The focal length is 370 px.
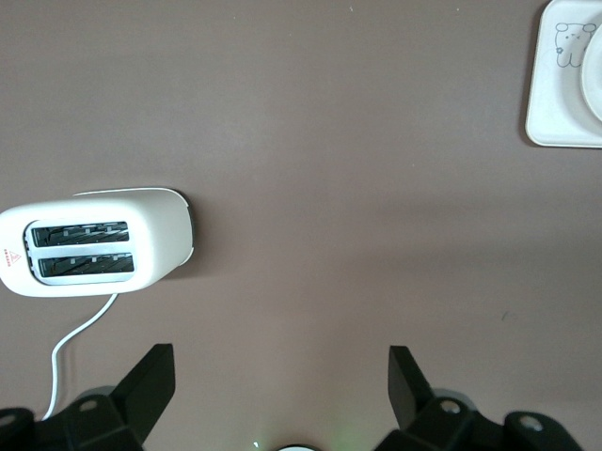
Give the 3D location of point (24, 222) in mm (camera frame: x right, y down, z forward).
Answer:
(-356, -9, 461)

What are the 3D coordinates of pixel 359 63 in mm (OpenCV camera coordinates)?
(88, -262, 572)

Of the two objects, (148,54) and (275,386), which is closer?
(148,54)

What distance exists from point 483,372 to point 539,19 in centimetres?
59.4

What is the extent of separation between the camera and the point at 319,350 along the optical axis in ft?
2.152

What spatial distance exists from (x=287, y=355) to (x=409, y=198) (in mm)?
351

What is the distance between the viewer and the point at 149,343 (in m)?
0.659

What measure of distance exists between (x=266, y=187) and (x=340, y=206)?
0.128 m

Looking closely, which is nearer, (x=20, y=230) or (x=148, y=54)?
(x=20, y=230)

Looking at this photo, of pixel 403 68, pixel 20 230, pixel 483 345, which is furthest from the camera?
pixel 483 345

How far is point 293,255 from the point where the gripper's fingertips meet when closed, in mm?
463

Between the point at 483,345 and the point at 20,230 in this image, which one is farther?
the point at 483,345

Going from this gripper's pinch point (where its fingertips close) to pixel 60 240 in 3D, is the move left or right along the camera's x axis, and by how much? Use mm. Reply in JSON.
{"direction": "left", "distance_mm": 323}

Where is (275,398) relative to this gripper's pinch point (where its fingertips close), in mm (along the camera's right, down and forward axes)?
(-43, 252, 509)

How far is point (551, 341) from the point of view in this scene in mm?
646

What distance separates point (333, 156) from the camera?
59.7cm

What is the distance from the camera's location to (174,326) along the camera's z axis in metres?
0.653

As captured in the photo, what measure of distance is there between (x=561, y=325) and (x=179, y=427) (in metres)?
0.725

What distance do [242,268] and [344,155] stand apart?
0.259 metres

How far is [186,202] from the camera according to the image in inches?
23.78

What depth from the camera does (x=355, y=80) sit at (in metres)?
0.576

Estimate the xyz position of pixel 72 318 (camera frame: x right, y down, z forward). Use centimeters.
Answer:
(-41.7, 16.0, 65.2)

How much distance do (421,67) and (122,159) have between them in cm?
50.8

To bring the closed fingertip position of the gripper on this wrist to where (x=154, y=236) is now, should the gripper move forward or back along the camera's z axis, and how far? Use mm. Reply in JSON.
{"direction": "forward", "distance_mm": 315}

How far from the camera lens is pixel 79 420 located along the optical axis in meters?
0.101

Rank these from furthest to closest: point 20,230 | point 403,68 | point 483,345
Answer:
point 483,345 → point 403,68 → point 20,230

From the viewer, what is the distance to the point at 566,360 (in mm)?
652
